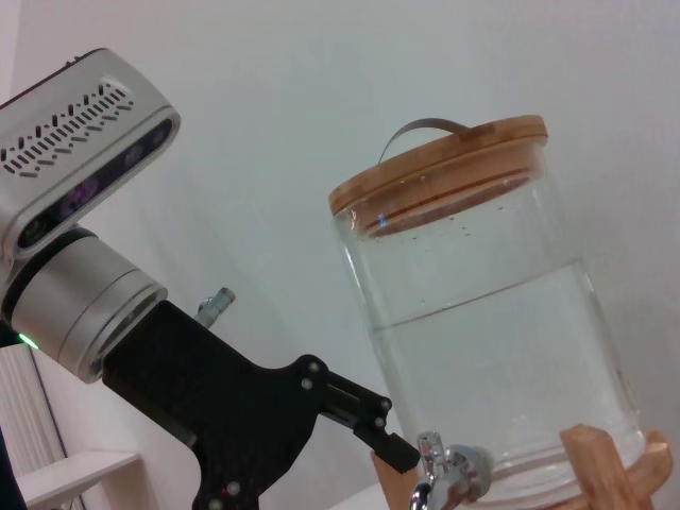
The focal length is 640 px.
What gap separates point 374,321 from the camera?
16.09 inches

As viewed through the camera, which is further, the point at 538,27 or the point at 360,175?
the point at 538,27

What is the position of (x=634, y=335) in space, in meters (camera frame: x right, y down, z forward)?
(0.228, 0.061, 0.516)

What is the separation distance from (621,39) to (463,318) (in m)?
0.261

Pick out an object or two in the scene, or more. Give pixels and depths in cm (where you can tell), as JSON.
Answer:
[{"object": "chrome faucet", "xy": [446, 476], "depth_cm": 37.3}, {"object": "water jug", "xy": [483, 339]}, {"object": "bamboo lid", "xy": [440, 170], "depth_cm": 36.4}]

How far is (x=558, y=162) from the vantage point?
53.5 cm

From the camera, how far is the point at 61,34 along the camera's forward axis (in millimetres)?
1164

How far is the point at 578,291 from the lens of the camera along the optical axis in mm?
378

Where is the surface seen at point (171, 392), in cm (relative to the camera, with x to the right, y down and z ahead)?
(-9.1, 6.9, 33.2)

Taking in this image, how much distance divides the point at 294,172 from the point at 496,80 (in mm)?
305

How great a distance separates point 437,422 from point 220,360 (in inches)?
5.39

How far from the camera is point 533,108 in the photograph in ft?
1.790

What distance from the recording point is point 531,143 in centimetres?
37.8

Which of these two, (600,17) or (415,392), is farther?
(600,17)

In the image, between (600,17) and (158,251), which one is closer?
(600,17)

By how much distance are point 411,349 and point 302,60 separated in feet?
1.538

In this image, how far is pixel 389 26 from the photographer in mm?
652

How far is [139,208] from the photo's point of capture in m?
1.087
